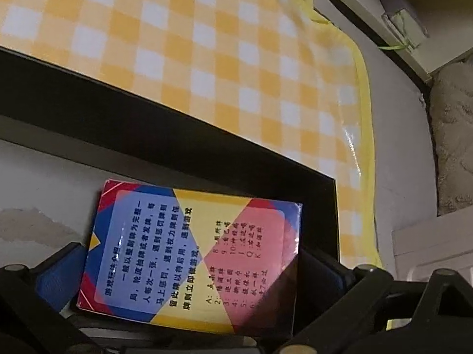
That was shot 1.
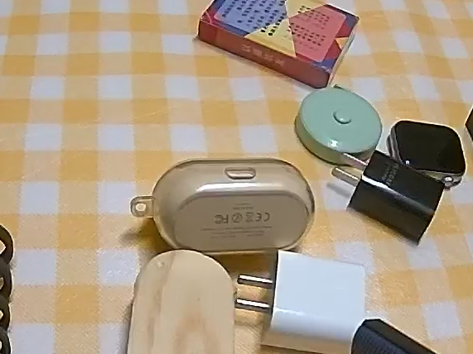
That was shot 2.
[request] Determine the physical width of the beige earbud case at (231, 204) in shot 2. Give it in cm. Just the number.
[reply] 4.3
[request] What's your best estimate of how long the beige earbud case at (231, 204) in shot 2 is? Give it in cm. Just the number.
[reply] 8.8
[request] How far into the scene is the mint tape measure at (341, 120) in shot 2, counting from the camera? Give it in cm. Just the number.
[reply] 33.3
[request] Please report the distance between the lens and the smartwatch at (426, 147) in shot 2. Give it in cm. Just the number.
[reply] 32.7
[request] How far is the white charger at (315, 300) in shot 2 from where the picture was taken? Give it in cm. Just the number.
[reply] 25.5
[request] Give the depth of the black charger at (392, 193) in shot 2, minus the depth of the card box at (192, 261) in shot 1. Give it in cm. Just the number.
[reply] 15.9
